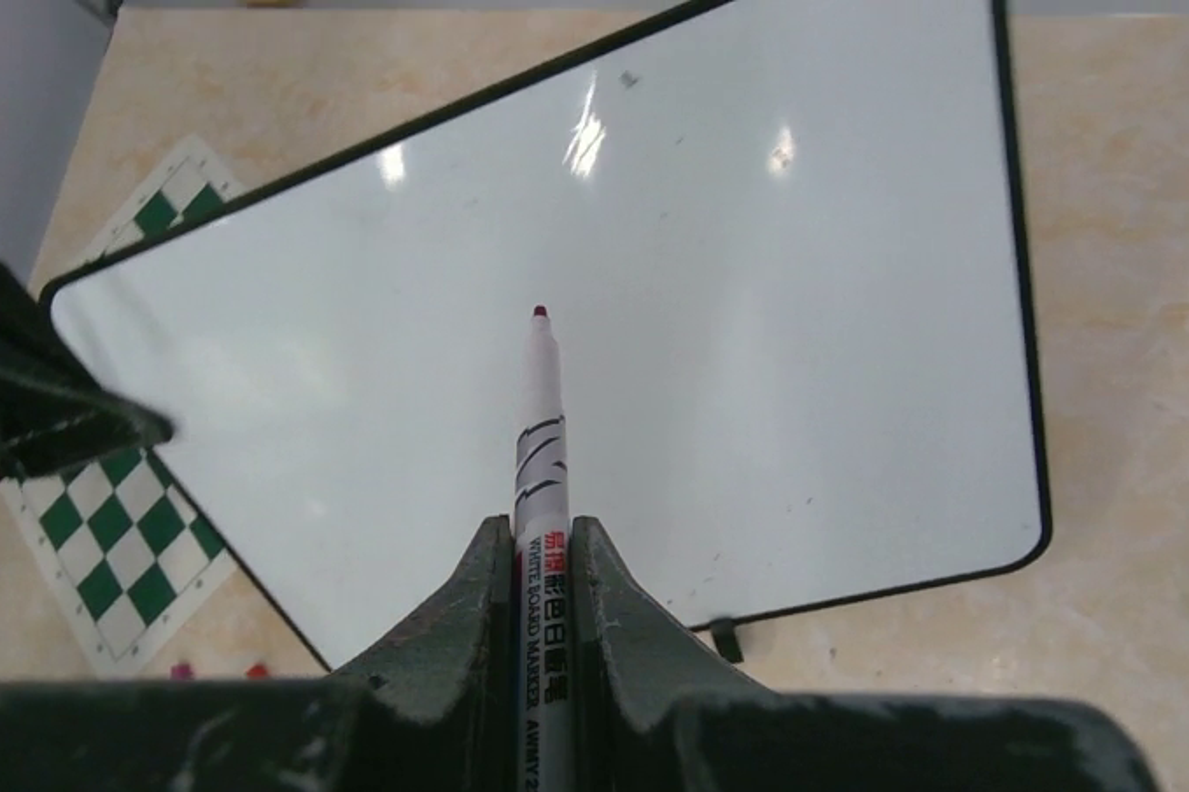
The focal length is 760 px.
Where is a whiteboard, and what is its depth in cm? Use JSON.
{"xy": [725, 184], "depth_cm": 28.5}
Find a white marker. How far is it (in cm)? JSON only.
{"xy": [540, 509], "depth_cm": 12.9}
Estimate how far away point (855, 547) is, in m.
0.375
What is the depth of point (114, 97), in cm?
68.7
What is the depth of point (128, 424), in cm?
37.0
